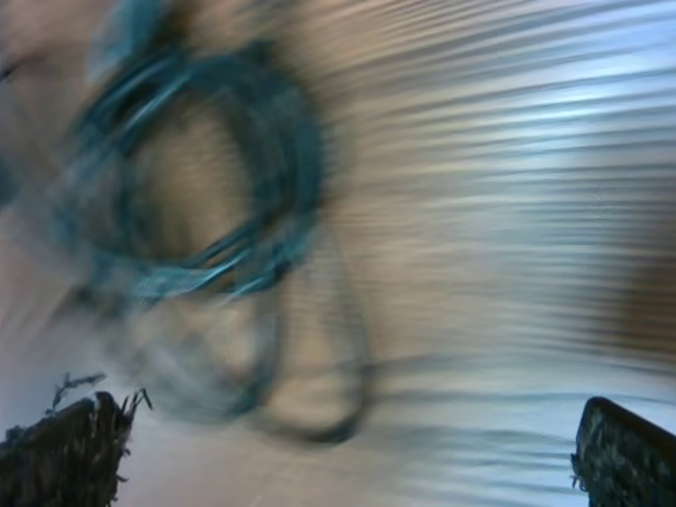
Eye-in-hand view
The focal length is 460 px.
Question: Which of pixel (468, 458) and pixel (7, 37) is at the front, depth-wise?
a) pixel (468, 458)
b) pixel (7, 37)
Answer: a) pixel (468, 458)

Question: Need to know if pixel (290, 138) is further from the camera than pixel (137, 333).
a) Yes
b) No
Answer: b) No

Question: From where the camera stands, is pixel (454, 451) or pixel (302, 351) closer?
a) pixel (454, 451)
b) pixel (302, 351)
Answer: a) pixel (454, 451)

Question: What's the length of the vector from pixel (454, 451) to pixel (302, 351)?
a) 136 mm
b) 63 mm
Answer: b) 63 mm

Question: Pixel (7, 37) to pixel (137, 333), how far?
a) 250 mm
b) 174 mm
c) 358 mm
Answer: b) 174 mm

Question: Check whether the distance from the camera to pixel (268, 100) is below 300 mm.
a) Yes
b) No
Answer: a) Yes

